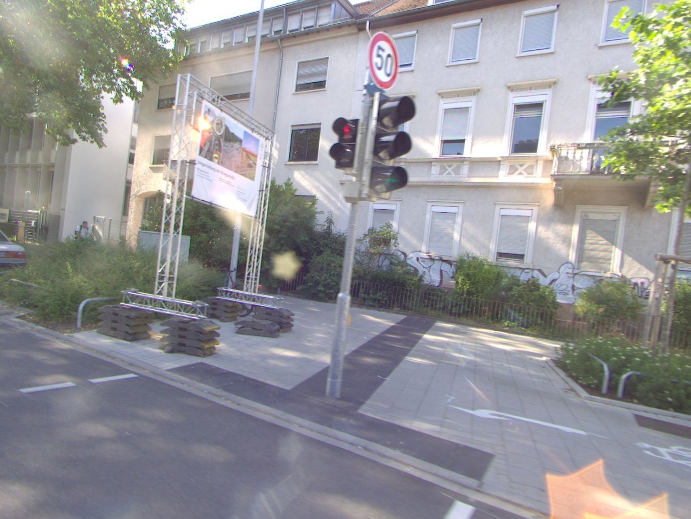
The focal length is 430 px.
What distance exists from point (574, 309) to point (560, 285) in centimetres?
85

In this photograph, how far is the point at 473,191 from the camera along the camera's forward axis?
16.1 meters

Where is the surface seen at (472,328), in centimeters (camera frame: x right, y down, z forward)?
(375, 196, 1266)

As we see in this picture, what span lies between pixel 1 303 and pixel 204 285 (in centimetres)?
403

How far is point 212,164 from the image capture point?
23.4 ft

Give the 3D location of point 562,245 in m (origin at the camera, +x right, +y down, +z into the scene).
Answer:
(7.28, -0.45, 14.54)

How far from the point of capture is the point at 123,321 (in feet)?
21.3

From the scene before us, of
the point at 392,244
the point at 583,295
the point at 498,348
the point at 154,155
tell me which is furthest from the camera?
the point at 154,155

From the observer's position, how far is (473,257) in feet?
49.9

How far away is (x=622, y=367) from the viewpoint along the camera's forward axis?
673 centimetres

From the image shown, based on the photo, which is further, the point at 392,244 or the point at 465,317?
the point at 392,244

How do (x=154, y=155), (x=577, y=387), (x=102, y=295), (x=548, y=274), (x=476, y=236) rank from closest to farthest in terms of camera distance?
(x=577, y=387)
(x=102, y=295)
(x=548, y=274)
(x=476, y=236)
(x=154, y=155)

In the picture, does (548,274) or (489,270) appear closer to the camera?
(489,270)

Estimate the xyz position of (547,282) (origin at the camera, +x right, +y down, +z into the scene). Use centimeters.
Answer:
(687, 76, 1467)

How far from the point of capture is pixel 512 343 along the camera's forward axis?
10773 mm

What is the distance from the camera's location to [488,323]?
13249 mm

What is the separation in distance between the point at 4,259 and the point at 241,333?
799 centimetres

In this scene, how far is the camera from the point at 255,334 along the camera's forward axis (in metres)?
7.91

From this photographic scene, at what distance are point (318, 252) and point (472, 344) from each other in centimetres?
709

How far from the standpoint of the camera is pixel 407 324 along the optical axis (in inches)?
464

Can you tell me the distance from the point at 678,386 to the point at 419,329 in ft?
18.6

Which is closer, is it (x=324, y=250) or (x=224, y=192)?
(x=224, y=192)

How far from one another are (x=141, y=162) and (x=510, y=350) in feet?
80.2
